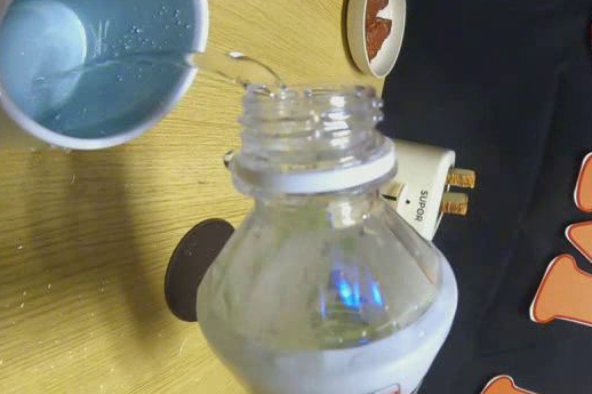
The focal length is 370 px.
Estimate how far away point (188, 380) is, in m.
0.355
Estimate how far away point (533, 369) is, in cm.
63.2
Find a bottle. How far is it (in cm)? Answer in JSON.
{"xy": [327, 291], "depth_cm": 7.4}
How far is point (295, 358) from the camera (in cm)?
7.0
